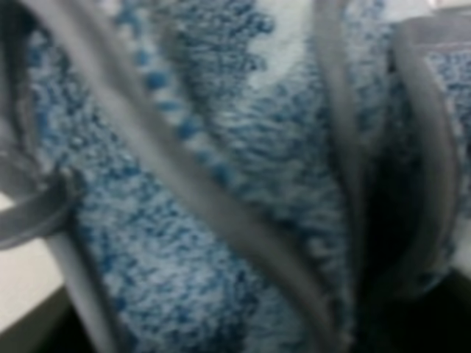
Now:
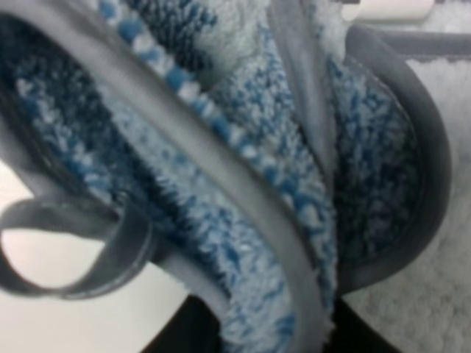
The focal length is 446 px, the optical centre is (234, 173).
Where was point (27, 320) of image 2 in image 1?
out of view
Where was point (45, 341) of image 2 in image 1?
out of view
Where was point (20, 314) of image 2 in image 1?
out of view
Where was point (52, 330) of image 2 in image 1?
out of view
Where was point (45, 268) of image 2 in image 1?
out of view
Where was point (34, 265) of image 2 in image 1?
out of view
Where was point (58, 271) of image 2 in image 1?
out of view
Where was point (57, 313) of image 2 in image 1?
out of view
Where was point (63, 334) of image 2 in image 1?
out of view
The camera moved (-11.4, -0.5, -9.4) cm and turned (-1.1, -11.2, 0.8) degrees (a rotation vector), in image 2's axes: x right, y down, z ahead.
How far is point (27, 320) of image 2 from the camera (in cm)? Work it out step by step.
In image 1: out of view, so can't triangulate
Depth ≈ 19.3 cm
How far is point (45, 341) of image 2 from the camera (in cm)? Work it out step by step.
In image 1: out of view, so can't triangulate
Depth ≈ 19.4 cm
